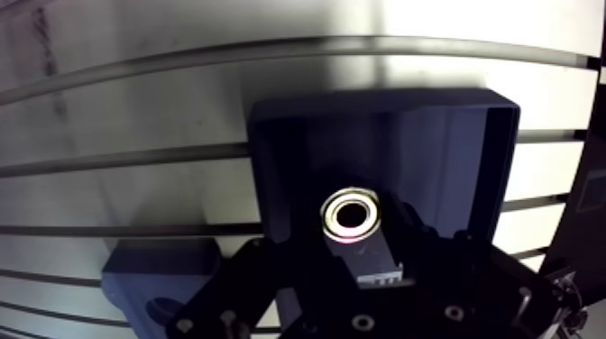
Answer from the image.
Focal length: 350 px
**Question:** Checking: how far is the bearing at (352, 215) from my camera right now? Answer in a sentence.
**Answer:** The depth of the bearing at (352, 215) is 176 mm.

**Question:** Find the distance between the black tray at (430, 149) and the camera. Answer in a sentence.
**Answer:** The black tray at (430, 149) sits 169 mm from the camera.

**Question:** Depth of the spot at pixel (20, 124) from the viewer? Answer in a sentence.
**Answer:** The camera depth at the spot at pixel (20, 124) is 164 mm.

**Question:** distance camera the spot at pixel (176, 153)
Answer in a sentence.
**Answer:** From the viewpoint of this photo, the spot at pixel (176, 153) is 182 mm away.

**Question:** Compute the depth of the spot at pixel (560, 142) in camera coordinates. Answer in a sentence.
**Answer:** The spot at pixel (560, 142) sits 175 mm from the camera.

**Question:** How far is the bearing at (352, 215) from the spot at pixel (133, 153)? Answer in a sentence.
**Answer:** The spot at pixel (133, 153) lies at a distance from the bearing at (352, 215) of about 125 mm.

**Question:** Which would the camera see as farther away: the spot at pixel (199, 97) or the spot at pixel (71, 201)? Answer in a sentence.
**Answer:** Of the spot at pixel (199, 97) and the spot at pixel (71, 201), the one farther from the camera is the spot at pixel (71, 201).

